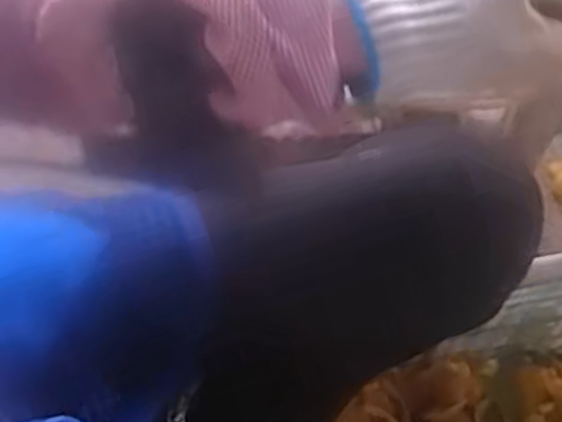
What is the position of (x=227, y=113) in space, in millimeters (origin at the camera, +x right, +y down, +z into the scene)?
(-20, -39, 333)

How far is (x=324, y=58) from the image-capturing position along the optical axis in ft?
1.029

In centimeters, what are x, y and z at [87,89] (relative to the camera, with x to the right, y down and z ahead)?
(-7.1, -4.6, 32.2)

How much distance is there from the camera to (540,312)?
639 millimetres

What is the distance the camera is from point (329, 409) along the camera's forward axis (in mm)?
434

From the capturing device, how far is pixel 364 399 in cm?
66.8

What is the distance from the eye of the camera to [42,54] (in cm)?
31.1

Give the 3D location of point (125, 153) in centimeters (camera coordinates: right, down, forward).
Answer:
(-6.3, -2.4, 35.7)

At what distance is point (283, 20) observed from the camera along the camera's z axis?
0.302 m

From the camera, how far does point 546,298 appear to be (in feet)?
1.955

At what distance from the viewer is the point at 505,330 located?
68.1 centimetres

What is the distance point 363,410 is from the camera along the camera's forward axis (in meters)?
0.661
